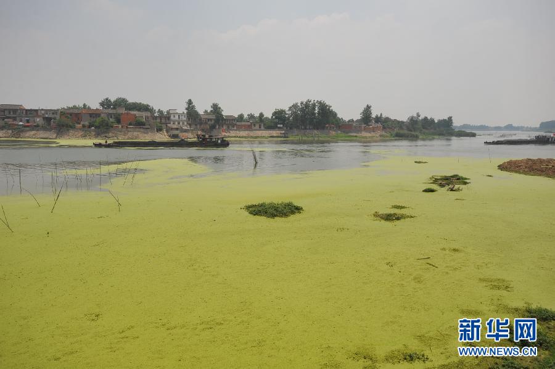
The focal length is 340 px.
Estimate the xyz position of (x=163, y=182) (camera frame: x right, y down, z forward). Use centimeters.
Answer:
(-643, -9, 1912)

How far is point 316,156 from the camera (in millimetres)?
43000

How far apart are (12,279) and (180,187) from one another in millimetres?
11165

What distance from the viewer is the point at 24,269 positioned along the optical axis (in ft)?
21.6

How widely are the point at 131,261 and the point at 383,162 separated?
29373 millimetres

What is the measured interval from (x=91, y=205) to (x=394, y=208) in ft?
35.3

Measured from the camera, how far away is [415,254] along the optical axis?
24.5 ft

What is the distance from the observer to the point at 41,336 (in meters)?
4.53

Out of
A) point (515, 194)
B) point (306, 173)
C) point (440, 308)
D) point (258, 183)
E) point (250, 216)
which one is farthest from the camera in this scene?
point (306, 173)

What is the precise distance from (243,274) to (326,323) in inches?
83.0

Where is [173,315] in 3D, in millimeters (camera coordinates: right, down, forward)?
(-1532, 1932, 5016)

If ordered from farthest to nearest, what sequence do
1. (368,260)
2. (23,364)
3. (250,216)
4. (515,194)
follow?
(515,194)
(250,216)
(368,260)
(23,364)

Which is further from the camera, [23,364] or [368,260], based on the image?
[368,260]

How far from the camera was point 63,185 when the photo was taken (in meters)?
18.0

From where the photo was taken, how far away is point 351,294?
5.66 meters

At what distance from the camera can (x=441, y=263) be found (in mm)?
6961

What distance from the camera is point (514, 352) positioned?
14.1 feet

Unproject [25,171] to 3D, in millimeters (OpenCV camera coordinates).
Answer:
(-18138, -955, 24500)

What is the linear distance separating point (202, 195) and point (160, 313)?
9935 mm

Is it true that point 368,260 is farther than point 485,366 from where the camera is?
Yes

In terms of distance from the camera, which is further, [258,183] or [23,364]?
[258,183]

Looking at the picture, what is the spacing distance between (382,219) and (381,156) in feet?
108

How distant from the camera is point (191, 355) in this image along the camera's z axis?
4.16m
